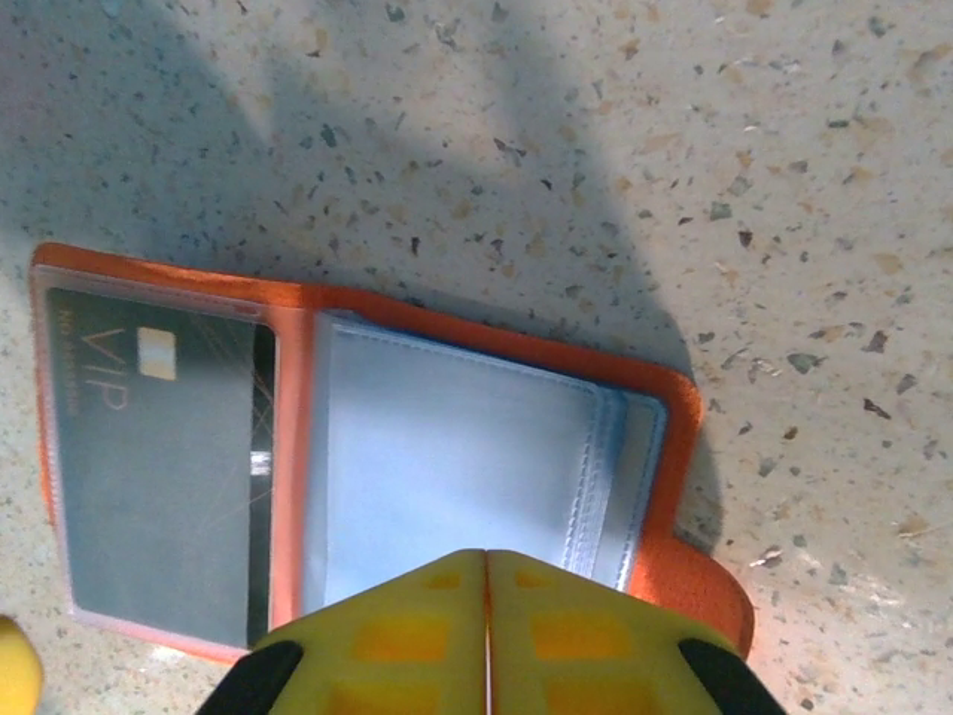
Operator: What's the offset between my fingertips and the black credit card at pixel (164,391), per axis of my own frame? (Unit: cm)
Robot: left 7.1 cm, up 1.1 cm, forward 4.3 cm
